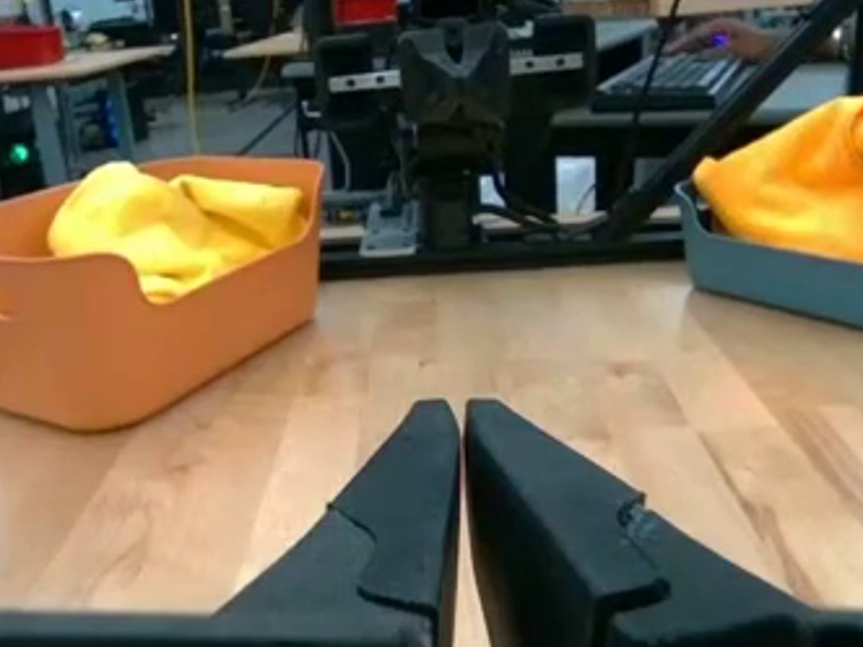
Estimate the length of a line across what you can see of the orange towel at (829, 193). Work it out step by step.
Physical size: about 11.6 cm
Edges: (795, 120), (862, 261)
Size in pixels = sqrt((862 - 795)^2 + (261 - 120)^2) = 156 px
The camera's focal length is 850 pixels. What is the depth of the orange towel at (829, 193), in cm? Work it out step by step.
Depth = focal length * physical size / size in pixels = 850 * 11.6 / 156 = 63.2 cm
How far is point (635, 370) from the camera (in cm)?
54.3
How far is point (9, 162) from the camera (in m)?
4.99
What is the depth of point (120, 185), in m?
0.63
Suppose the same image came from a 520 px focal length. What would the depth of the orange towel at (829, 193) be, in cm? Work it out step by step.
Depth = focal length * physical size / size in pixels = 520 * 11.6 / 156 = 38.7 cm
